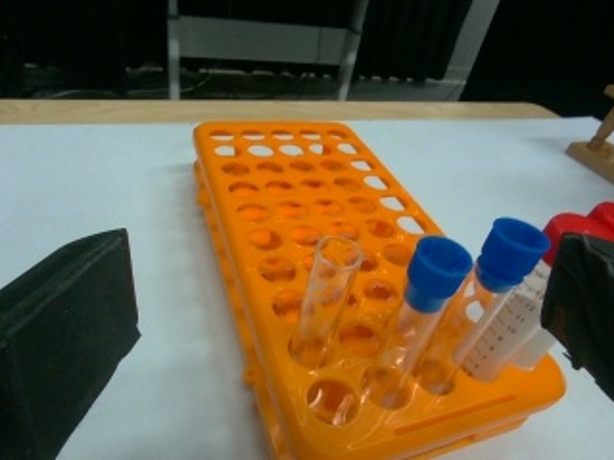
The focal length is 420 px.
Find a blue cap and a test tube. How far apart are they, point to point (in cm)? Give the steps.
Blue cap: pixel (438, 267), depth ≈ 12.0 cm
Test tube: pixel (336, 253), depth ≈ 13.6 cm
Gap across the image ≈ 2.8 cm
Depth gap = 13.6 − 12.0 = 1.6 cm
Straight-line distance = √(gap across the image² + depth gap²) = √(2.8² + 1.6²) = 3.2 cm
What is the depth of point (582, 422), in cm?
21.5
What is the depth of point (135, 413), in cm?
18.1
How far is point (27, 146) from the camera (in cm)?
32.2
